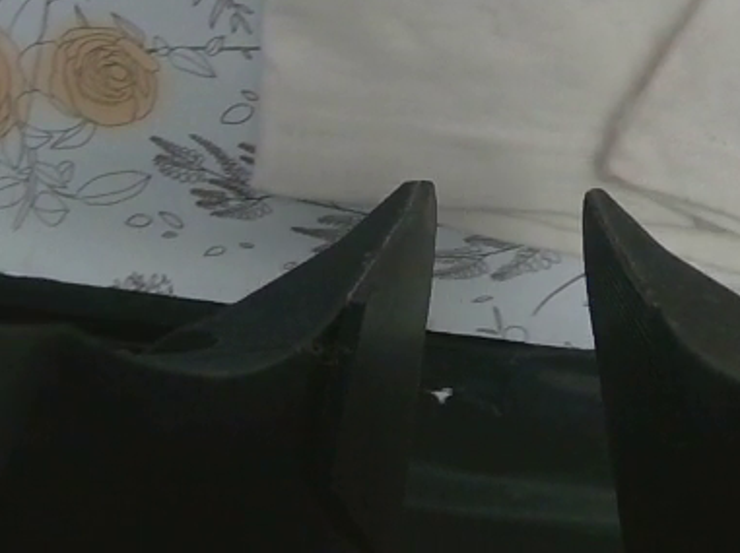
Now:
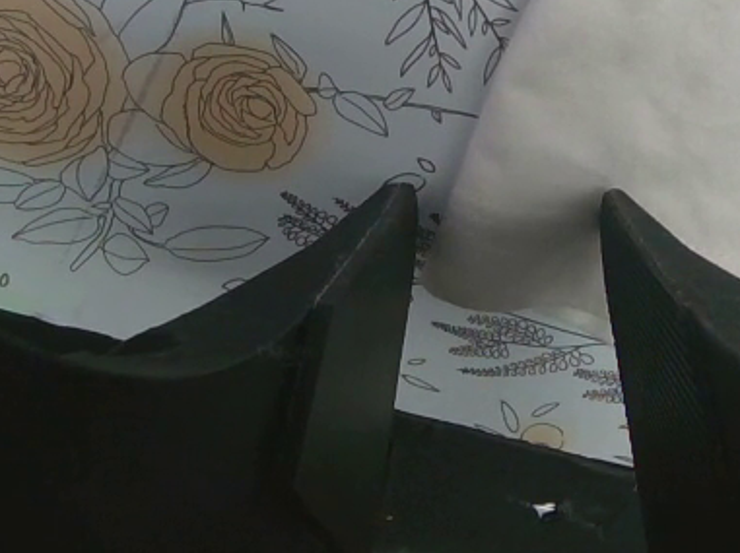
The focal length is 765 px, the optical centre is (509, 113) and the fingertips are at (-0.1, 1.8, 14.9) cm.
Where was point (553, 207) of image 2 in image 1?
[345, 109]
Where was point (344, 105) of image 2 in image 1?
[177, 59]
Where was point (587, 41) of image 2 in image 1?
out of view
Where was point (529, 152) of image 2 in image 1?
[312, 66]
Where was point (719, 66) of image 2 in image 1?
out of view
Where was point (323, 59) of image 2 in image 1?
[153, 25]
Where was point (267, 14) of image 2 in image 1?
out of view
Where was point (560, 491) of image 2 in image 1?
[452, 376]
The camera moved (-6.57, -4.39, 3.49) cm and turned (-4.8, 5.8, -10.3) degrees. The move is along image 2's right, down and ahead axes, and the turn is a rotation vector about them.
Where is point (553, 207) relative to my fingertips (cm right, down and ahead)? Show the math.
Match in image 1: (345, 109)
Lens distortion: small
With the camera's turn undone = (345, 109) rotated by (4.8, -5.8, 10.3) degrees = (270, 7)
Disparity in x = 270 - 553 = -283 px
Pixels from centre = 270 - 509 = -239 px
Depth = (focal length × move right - pixels from centre × move ahead) / disparity = (765 × (-6.57) - (-239) × 3.49) / (-283) = (-5026.05 - (-834.11)) / (-283) = -4191.94 / (-283) = 14.8 cm
Right of the camera = (x - centre x) × depth / focal length = (553 - 509) × 14.8 / 765 = 0.9 cm
Down from the camera = (y - centre y) × depth / focal length = (207 - 113) × 14.8 / 765 = 1.8 cm
Offset = (right, down, depth) - fingertips = (0.9, 1.8, 14.8) - (-0.1, 1.8, 14.9) = (1.0, 0.0, -0.1) cm
Between the fingers? yes
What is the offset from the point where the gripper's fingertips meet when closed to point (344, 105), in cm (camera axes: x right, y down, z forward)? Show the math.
Match in image 1: (177, 59)
Lens distortion: small
With the camera's turn undone = (177, 59) rotated by (4.8, -5.8, 10.3) degrees = (98, -80)
Disparity in x = 98 - 344 = -246 px
Pixels from centre = 98 - 509 = -411 px
Depth = (focal length × move right - pixels from centre × move ahead) / disparity = (765 × (-6.57) - (-411) × 3.49) / (-246) = (-5026.05 - (-1434.39)) / (-246) = -3591.66 / (-246) = 14.6 cm
Right of the camera = (x - centre x) × depth / focal length = (344 - 509) × 14.6 / 765 = -3.1 cm
Down from the camera = (y - centre y) × depth / focal length = (105 - 113) × 14.6 / 765 = -0.2 cm
Offset = (right, down, depth) - fingertips = (-3.1, -0.2, 14.6) - (-0.1, 1.8, 14.9) = (-3.0, -2.0, -0.3) cm
Between the fingers? maybe
